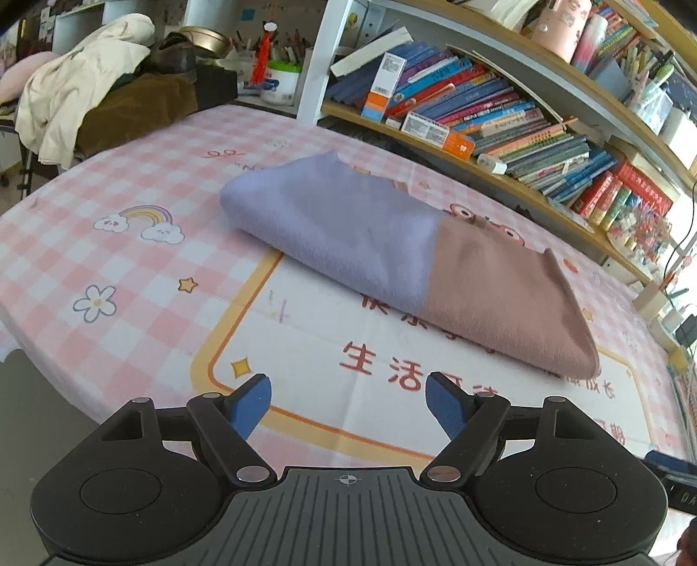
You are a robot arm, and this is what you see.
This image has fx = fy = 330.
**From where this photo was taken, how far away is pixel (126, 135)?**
Roughly 352 mm.

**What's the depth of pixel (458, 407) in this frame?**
Roughly 108 mm.

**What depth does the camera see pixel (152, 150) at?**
Roughly 359 mm.

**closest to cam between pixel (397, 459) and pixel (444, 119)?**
Pixel (397, 459).

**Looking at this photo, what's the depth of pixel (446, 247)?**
Roughly 326 mm.

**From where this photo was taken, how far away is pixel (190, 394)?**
Roughly 174 mm.

